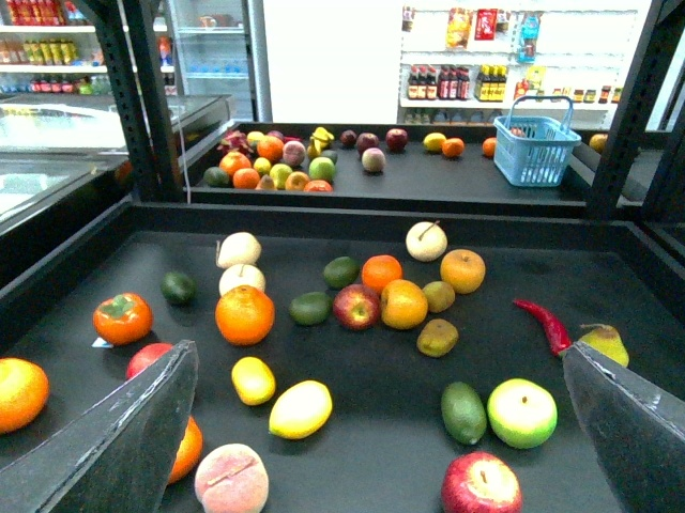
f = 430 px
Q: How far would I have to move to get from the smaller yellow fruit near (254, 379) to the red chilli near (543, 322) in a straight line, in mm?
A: 528 mm.
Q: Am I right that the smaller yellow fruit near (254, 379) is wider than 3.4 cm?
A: Yes.
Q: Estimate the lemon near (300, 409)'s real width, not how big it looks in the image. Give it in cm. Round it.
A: 7 cm.
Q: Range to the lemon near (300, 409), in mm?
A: 553 mm.
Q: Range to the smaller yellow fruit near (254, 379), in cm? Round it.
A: 60 cm.
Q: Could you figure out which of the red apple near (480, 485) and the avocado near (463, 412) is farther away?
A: The avocado.
